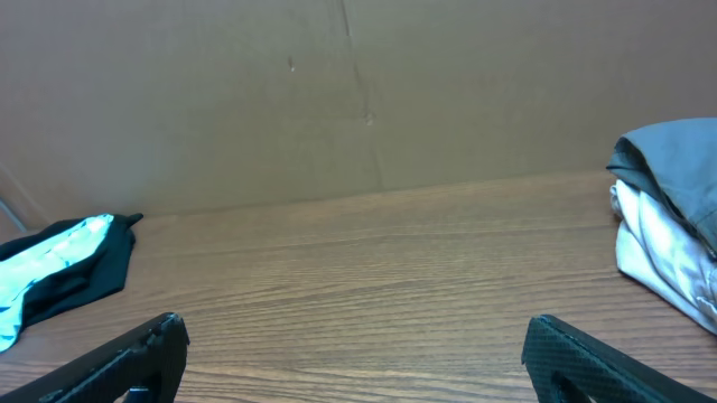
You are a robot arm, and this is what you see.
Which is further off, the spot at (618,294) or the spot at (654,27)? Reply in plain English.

the spot at (654,27)

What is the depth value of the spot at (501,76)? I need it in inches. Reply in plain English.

About 20.6 inches from the camera.

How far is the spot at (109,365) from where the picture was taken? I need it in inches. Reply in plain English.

The camera is 2.6 inches from the spot at (109,365).

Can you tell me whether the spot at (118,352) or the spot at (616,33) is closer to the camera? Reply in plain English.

The spot at (118,352) is closer.

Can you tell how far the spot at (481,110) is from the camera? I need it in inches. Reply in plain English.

It's about 21.7 inches away.

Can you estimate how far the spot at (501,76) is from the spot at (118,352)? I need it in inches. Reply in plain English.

That's roughly 22.1 inches.

